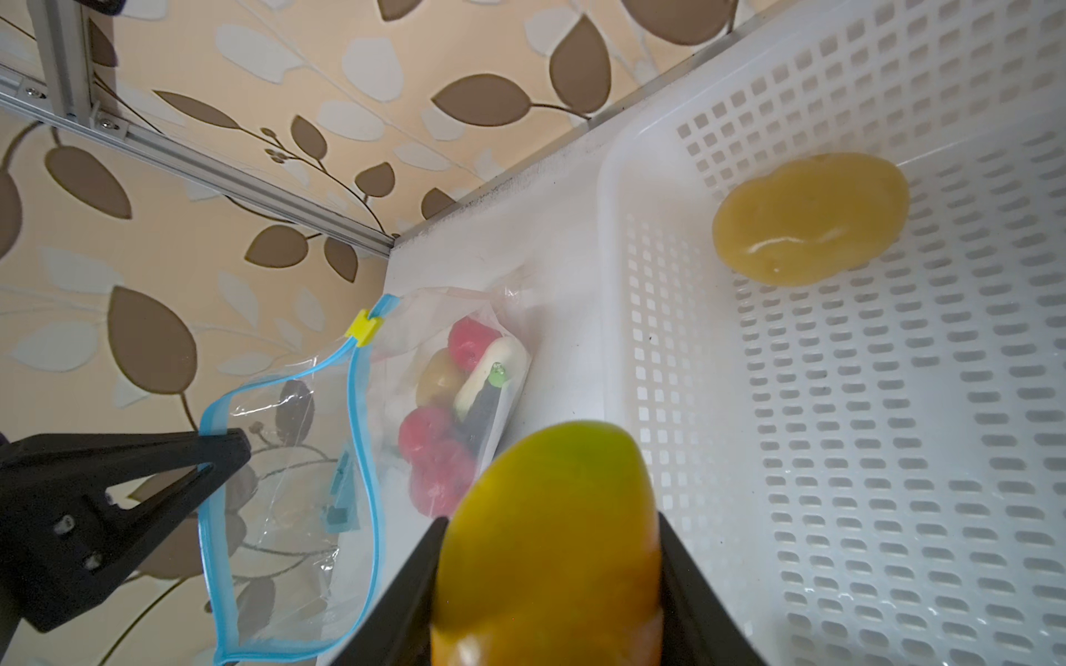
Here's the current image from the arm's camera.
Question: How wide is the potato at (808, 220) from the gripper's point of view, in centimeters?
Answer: 6.6 centimeters.

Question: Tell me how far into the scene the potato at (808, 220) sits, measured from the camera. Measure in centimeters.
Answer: 20.2 centimeters.

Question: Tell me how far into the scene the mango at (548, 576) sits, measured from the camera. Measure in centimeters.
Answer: 6.7 centimeters.

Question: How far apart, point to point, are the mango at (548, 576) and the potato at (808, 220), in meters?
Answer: 0.217 meters.

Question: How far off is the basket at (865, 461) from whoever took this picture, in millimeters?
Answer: 203 millimeters.

